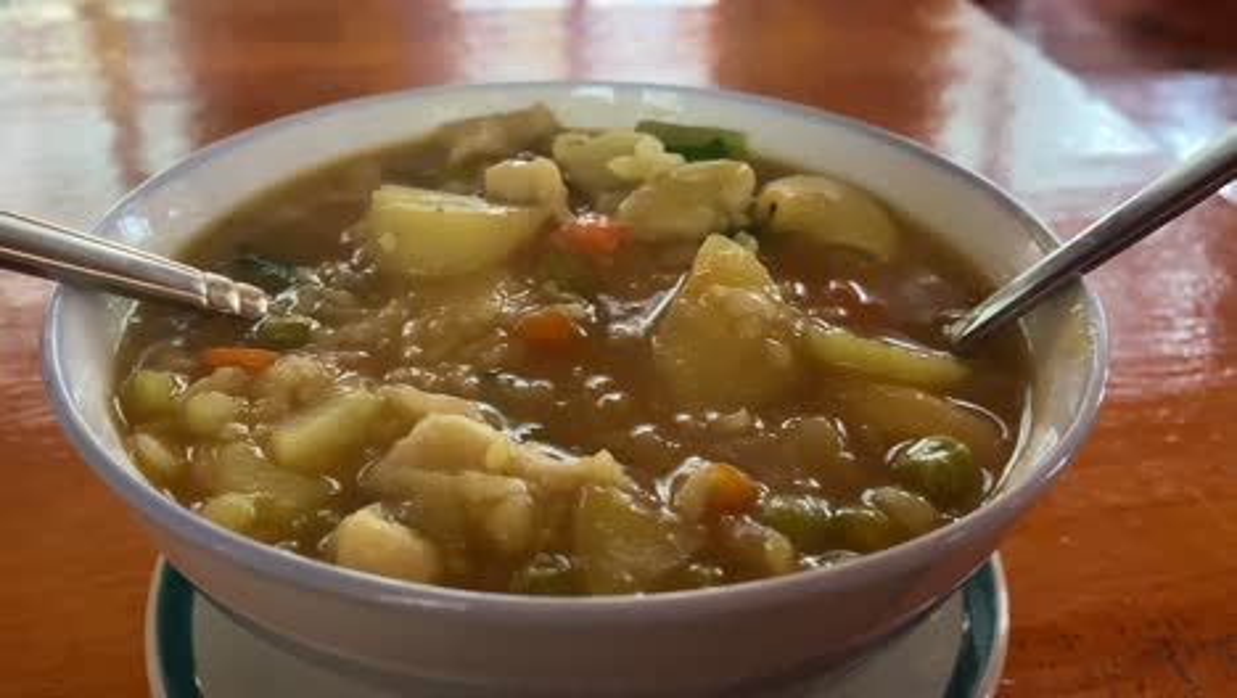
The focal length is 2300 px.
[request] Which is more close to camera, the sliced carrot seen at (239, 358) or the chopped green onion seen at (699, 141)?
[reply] The sliced carrot
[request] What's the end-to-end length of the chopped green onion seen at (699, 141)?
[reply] 20 mm
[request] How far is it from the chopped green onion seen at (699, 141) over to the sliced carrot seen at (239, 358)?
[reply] 102 mm
